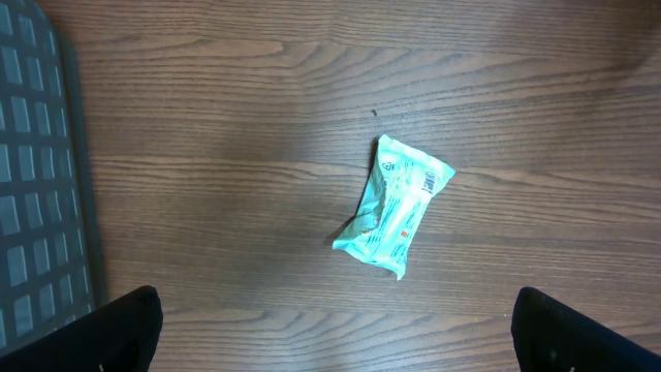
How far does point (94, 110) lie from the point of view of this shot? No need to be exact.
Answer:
About 34cm.
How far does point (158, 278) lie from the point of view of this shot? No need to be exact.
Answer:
About 36cm.
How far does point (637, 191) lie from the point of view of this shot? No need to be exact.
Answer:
About 36cm.
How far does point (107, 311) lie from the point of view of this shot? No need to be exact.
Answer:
About 8cm.
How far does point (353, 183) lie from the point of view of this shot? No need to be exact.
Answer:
About 35cm.
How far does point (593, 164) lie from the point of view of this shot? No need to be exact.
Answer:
About 36cm.
